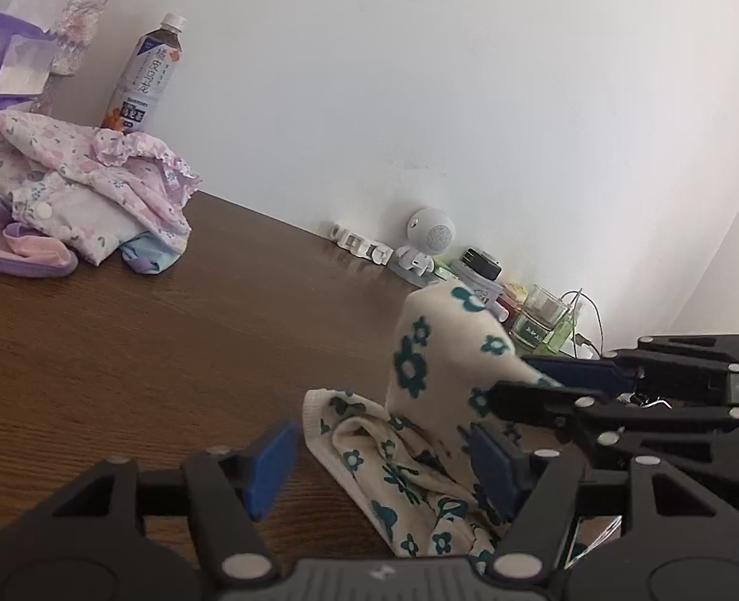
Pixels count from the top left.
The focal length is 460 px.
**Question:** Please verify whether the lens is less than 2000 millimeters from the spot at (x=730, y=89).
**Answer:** yep

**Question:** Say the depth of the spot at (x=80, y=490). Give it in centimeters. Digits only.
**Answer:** 7.4

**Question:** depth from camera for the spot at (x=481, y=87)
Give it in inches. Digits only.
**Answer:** 29.4

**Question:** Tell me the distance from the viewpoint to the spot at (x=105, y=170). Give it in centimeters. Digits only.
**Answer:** 36.1

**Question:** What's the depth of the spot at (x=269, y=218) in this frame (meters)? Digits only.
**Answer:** 0.684

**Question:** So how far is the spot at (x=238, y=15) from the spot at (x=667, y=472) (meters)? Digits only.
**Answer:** 0.674

